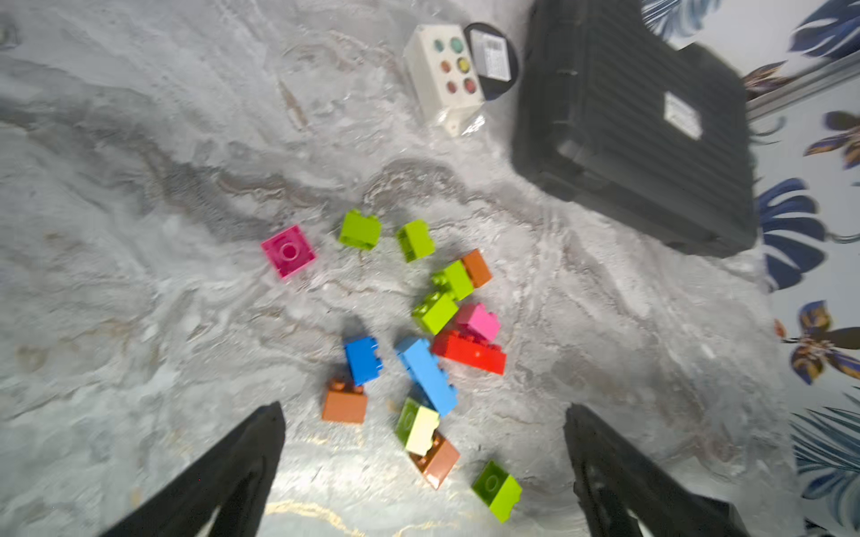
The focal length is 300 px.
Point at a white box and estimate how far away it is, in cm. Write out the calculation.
Pixel: (444, 75)
Edge pixels: (414, 88), (475, 68)
Apparent size = √((475 - 414)² + (88 - 68)²) = 64 px
Physical size ≈ 6.9 cm
Depth = focal length · physical size / apparent size = 300 · 6.9 / 64 = 32.3 cm
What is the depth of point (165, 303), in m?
0.225
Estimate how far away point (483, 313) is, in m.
0.289
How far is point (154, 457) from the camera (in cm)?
20.9
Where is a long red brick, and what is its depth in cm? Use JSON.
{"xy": [470, 352], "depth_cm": 27.8}
